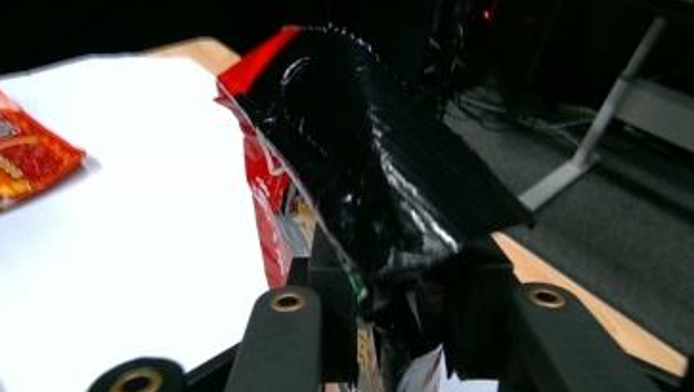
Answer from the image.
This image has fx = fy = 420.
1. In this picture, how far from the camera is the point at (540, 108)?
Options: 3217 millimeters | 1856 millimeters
1856 millimeters
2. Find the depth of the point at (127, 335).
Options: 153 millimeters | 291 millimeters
291 millimeters
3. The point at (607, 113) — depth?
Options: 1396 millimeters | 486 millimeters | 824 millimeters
1396 millimeters
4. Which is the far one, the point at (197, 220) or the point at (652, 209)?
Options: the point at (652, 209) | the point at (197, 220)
the point at (652, 209)
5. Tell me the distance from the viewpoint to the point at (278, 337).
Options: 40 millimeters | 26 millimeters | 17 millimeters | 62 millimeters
62 millimeters
